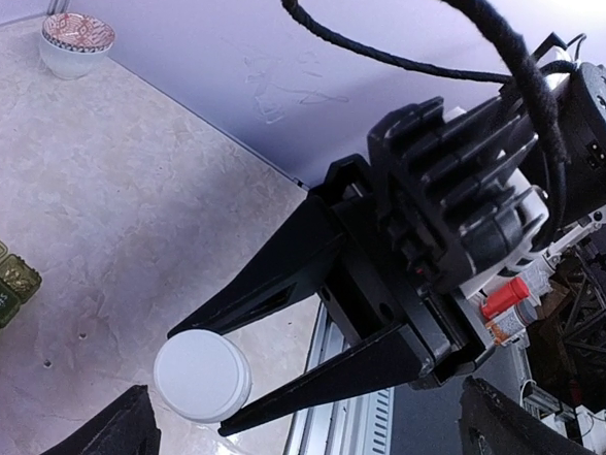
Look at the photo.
Input: What's the depth of point (160,310) in this frame?
Output: 32.6 centimetres
Input: Give me the depth of point (39,322).
Output: 24.3 centimetres
Input: Distance of point (593,348) relative to point (124,150)?
Output: 396.8 centimetres
Input: How much distance lies between point (205,218) and point (160,310), point to point?
Output: 14.7 centimetres
Input: Compare the depth of point (593,348) and point (156,224); which is closer to the camera?
Output: Point (156,224)
Input: What distance is point (124,150) from the camera at?
Output: 42.8 centimetres
Input: Compare the depth of point (197,334) and point (205,218); which is closer to the camera?
Output: Point (197,334)
